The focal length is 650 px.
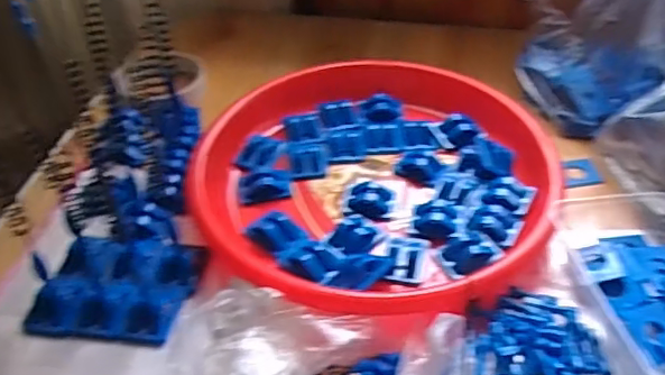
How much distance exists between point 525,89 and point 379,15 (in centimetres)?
25.7

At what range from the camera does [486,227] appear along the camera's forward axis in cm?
51.0

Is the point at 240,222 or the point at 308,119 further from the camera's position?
the point at 308,119

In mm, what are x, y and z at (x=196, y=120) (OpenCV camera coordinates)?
(-129, -65, 644)

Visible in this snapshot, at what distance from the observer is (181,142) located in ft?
2.001

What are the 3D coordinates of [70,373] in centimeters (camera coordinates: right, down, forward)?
(-17.2, 12.3, 44.6)

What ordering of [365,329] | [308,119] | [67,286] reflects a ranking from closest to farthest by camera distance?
[365,329] < [67,286] < [308,119]

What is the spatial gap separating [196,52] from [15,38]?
482 millimetres

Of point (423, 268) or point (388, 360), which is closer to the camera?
point (388, 360)

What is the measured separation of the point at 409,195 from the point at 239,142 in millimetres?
164

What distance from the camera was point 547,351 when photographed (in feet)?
1.393

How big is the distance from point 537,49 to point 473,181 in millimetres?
184

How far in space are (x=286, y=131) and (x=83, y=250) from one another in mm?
213

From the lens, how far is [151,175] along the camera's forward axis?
56.4 centimetres

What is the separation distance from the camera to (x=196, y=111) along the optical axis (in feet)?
2.141

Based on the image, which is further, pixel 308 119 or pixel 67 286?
pixel 308 119

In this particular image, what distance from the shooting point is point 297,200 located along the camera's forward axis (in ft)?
1.825

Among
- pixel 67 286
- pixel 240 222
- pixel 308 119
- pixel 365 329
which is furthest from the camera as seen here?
pixel 308 119

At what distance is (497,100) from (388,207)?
0.499 ft

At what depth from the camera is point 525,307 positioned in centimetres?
45.3

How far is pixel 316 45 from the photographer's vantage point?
30.88 inches

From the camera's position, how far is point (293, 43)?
0.785m

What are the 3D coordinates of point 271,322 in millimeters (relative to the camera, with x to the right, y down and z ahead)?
(-38, 89, 433)
